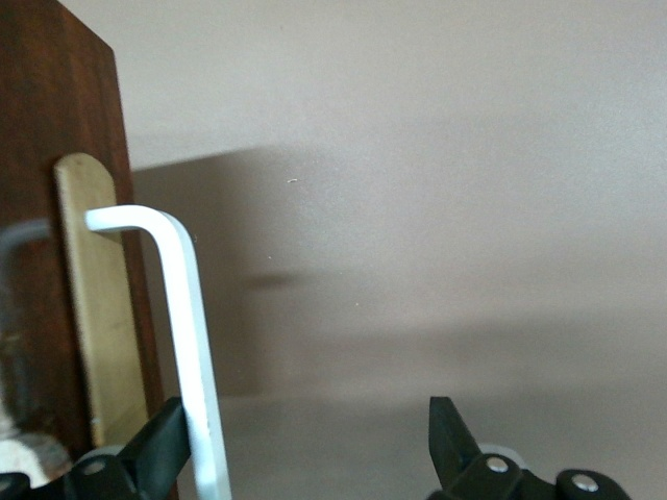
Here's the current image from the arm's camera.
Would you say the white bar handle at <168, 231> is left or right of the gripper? Left.
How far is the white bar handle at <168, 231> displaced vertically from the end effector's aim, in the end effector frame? 7.2 centimetres up.
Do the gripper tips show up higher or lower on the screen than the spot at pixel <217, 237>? Lower.
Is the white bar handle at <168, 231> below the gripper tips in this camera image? No.
